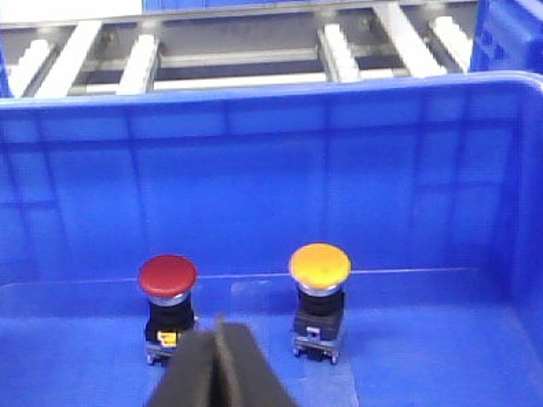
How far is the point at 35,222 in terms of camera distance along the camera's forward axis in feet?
1.681

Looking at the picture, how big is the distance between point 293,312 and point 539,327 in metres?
0.165

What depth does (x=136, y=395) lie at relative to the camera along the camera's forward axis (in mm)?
456

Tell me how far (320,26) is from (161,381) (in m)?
1.107

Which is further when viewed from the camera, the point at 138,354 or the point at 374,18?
the point at 374,18

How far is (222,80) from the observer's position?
112.6 centimetres

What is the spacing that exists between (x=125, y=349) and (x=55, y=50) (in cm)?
75.1

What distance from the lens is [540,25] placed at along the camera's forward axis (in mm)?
601

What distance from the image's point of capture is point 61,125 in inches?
18.51

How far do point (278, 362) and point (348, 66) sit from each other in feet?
1.975

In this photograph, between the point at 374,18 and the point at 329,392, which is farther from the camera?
the point at 374,18

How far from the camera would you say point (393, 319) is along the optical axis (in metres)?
0.512

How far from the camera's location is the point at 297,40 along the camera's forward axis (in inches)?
45.39

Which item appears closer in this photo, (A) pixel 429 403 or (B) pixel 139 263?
(A) pixel 429 403

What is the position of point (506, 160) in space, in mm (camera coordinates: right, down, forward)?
(165, -31, 503)

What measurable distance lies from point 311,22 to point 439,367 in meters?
0.789

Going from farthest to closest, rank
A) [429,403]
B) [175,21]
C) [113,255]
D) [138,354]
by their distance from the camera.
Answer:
[175,21] → [113,255] → [138,354] → [429,403]

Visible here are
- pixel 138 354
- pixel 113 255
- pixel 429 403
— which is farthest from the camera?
pixel 113 255

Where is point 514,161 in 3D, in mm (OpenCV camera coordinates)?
(169, -30, 498)

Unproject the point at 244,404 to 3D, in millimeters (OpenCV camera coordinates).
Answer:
(-4, 26, 87)

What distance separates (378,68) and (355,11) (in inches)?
3.97

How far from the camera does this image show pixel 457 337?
49.7 cm

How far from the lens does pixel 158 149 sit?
48.3cm
